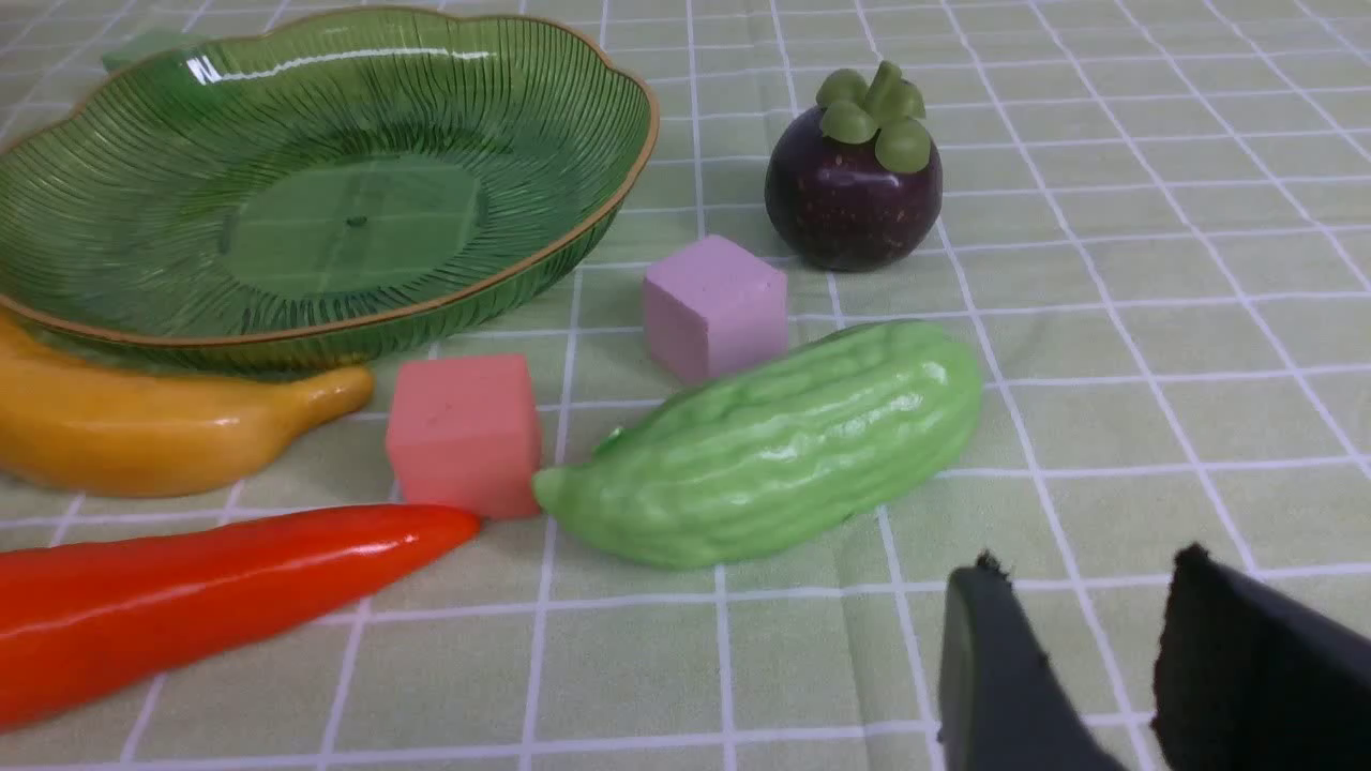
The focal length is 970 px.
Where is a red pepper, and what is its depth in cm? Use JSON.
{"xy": [121, 608], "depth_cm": 23.9}
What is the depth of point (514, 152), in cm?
44.6
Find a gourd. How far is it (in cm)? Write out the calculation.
Pixel: (801, 440)
Edges: (572, 534), (980, 373)
Size in the image = √((980 − 572)² + (534 − 373)²) = 439 px
True size ≈ 12.3 cm
Depth = focal length × true size / size in the image = 970 × 12.3 / 439 = 27.2 cm
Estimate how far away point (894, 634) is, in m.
0.256
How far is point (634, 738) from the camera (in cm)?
23.7
